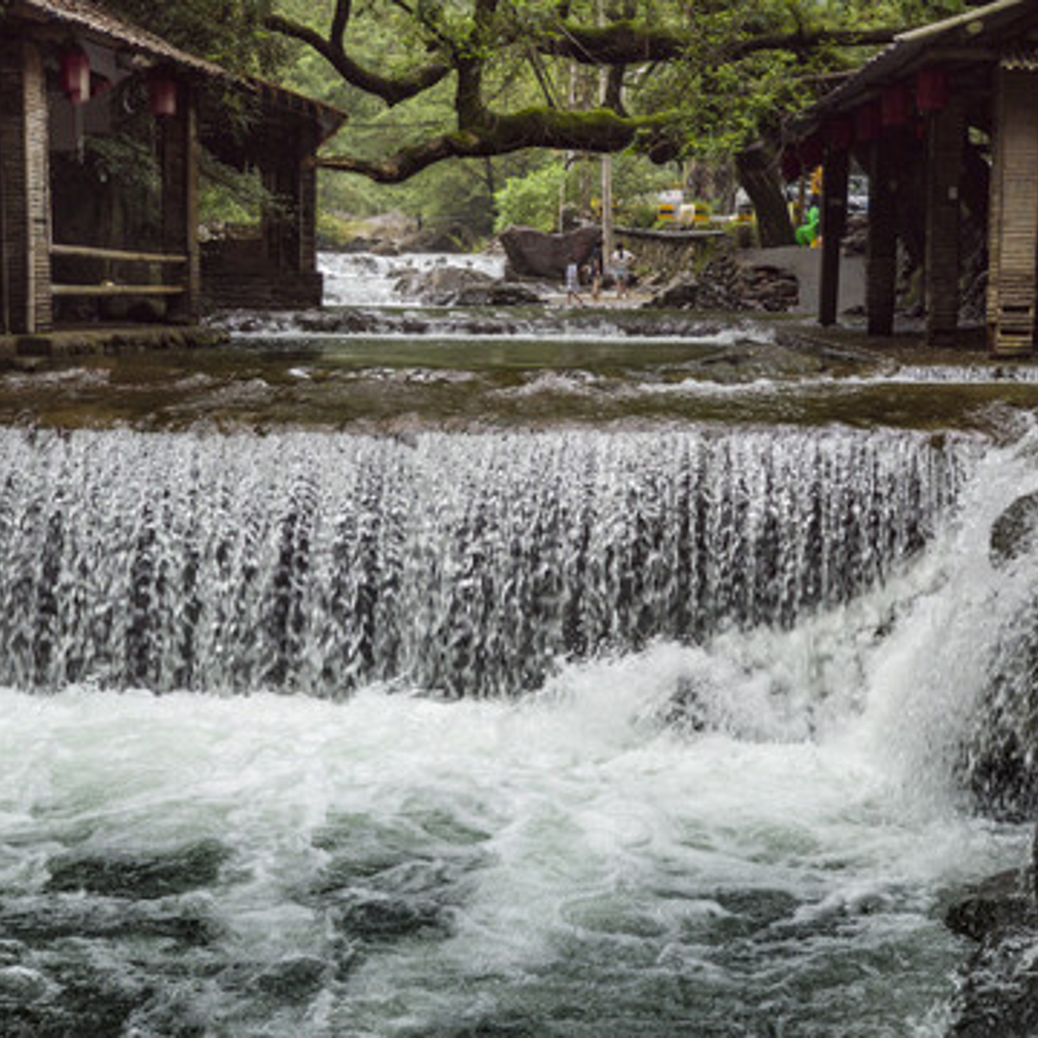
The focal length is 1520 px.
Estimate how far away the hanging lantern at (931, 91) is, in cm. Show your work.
Edge pixels: (931, 69), (931, 113)
Physical size ≈ 35.1 cm
Apparent size = 113 − 69 = 44 px
Depth = focal length × physical size / apparent size = 1520 × 35.1 / 44 = 1212.5 cm
